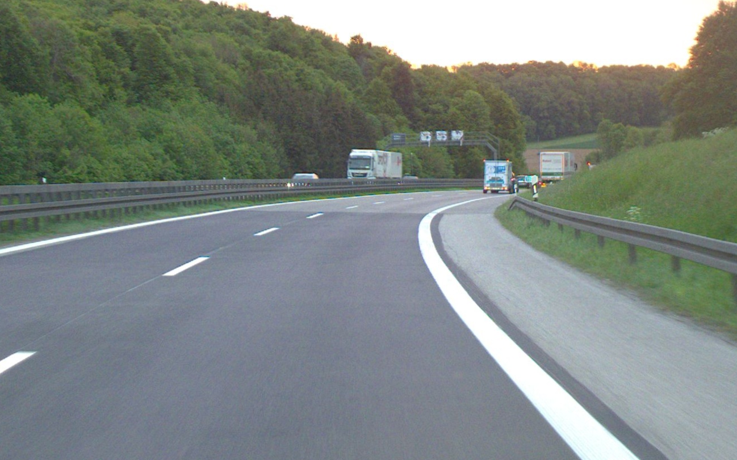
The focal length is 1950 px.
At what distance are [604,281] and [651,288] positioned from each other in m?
1.73

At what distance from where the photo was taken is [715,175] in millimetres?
47494

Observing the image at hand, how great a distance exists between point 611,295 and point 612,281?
2575 mm

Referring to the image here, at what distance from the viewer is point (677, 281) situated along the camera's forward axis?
23.7 m

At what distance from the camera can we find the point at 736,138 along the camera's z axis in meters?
54.7

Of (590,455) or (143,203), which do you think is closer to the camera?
(590,455)

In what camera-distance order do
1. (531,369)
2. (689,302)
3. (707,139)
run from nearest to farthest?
(531,369) < (689,302) < (707,139)

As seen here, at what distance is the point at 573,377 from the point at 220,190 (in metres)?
57.9

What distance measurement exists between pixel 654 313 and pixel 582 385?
7.03 m

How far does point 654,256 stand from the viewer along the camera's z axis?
93.0 ft

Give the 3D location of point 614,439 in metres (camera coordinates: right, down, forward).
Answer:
(1.41, 1.19, 11.21)

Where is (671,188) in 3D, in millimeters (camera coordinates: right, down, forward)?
(8022, -1095, 51645)

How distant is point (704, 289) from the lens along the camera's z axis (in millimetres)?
22236

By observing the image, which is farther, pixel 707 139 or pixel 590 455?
pixel 707 139

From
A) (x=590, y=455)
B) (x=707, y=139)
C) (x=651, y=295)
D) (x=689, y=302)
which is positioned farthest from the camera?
(x=707, y=139)

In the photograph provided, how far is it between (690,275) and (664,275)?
2.00 m

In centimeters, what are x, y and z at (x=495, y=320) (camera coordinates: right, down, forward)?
(130, 92, 1989)

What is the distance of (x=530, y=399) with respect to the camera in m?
13.1

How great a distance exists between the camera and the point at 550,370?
15007 mm

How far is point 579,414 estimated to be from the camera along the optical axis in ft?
40.3

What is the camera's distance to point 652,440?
36.4 feet

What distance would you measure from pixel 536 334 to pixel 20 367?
5698 mm
